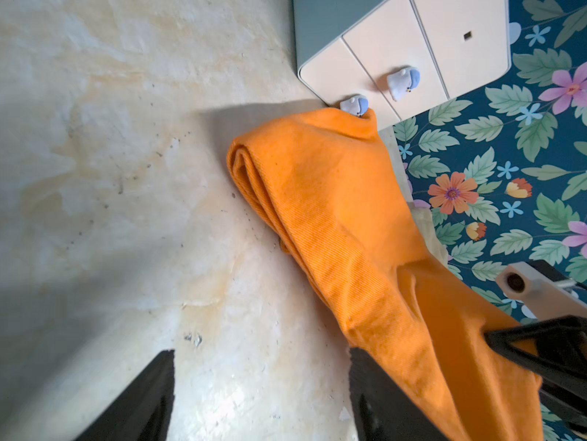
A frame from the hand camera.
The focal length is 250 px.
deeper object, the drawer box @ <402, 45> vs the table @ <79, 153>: drawer box
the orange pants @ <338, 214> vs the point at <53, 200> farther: orange pants @ <338, 214>
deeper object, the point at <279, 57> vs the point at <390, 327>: point at <279, 57>
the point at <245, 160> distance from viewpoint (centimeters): 15.0
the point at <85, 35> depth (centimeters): 11.6
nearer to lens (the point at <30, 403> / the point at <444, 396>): point at <30, 403>
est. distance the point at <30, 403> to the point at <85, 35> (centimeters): 15.7
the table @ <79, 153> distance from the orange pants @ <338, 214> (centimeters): 15.6
